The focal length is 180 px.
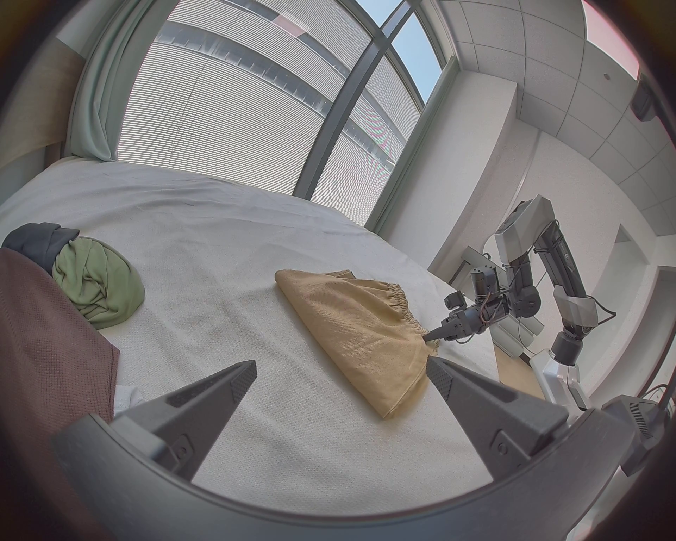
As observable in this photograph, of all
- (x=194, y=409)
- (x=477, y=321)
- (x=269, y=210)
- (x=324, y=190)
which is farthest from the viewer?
(x=324, y=190)

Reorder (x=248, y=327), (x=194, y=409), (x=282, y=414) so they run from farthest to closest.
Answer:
1. (x=248, y=327)
2. (x=282, y=414)
3. (x=194, y=409)

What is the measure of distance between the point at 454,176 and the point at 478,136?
57.3 cm

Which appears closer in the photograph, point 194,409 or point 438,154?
point 194,409

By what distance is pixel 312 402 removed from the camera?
0.161 meters

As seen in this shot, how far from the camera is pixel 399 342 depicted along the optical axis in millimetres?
243

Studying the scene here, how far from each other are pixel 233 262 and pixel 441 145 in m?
2.368

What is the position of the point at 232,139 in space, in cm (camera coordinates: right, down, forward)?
(-64.1, -79.8, 85.9)

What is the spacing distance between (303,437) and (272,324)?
14.0cm

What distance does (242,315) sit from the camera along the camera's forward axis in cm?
21.2

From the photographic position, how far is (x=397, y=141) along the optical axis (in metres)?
1.685

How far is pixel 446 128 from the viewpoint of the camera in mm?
1560

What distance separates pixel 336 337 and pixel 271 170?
4.470ft

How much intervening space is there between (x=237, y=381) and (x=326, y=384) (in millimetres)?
146

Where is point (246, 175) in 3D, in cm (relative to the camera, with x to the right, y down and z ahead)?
(-62.3, -65.1, 107.9)

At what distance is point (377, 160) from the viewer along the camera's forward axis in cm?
169.0

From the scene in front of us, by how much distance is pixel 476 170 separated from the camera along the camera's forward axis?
58.97 inches

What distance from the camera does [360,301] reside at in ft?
1.029

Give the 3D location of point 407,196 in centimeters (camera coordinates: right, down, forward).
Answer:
(81.1, -87.1, 196.0)

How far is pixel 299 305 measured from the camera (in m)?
0.250

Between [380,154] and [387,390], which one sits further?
[380,154]

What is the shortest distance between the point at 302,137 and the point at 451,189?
1.589 m

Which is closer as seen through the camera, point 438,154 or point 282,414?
point 282,414
